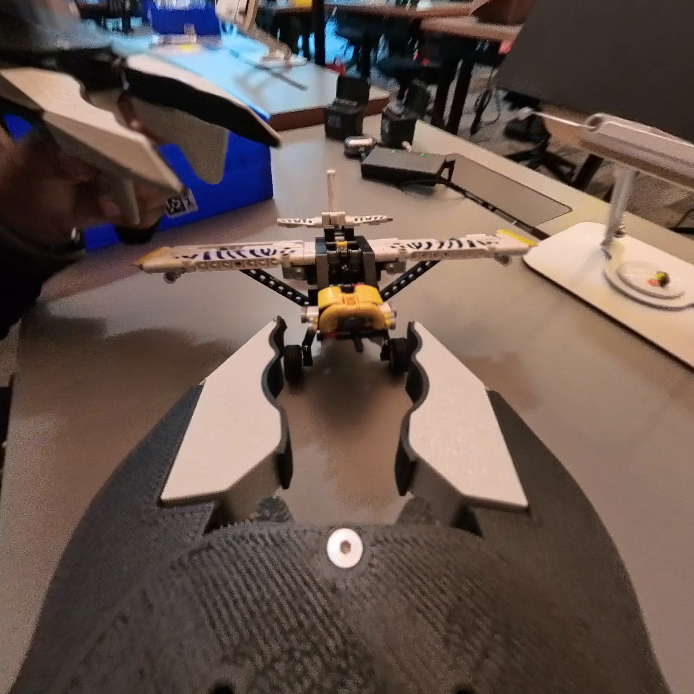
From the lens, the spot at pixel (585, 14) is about 253 millimetres away.
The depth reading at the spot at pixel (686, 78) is 210 millimetres.
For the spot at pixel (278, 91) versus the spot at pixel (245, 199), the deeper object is the spot at pixel (278, 91).
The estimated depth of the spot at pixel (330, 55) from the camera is 3900 millimetres.
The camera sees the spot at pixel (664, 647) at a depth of 154 millimetres.
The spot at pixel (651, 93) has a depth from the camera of 224 millimetres.
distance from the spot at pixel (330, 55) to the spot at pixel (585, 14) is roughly 5157 millimetres
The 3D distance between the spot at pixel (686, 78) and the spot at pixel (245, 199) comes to 451 millimetres.
